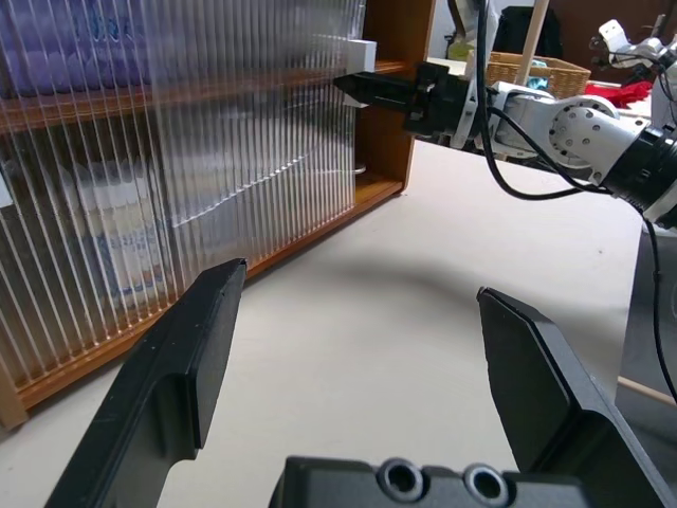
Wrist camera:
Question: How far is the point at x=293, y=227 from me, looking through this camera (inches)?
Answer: 14.6 inches.

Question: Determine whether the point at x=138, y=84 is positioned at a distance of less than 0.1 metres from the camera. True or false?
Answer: False.

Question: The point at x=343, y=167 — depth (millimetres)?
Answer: 403 millimetres.

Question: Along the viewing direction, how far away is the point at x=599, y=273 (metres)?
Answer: 0.411 metres.

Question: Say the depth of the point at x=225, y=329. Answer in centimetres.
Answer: 8.8 centimetres.

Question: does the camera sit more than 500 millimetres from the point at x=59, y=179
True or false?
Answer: False.

